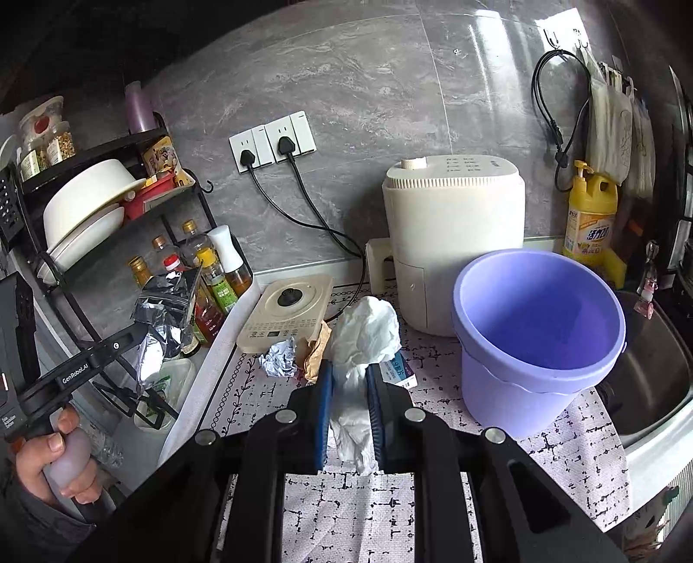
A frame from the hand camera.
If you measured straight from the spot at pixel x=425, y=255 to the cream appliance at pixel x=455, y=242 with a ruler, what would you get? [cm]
approx. 4.4 cm
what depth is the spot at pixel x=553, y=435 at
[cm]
approx. 22.4 cm
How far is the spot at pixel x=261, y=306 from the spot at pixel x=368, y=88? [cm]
approx. 50.2 cm
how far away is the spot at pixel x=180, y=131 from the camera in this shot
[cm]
approx. 43.7 cm
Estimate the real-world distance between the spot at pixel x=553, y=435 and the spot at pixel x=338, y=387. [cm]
approx. 31.4 cm
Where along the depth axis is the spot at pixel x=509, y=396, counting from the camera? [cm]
approx. 19.4 cm
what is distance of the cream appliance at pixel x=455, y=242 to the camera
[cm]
approx. 30.1 cm
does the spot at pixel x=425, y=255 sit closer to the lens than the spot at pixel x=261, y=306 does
yes
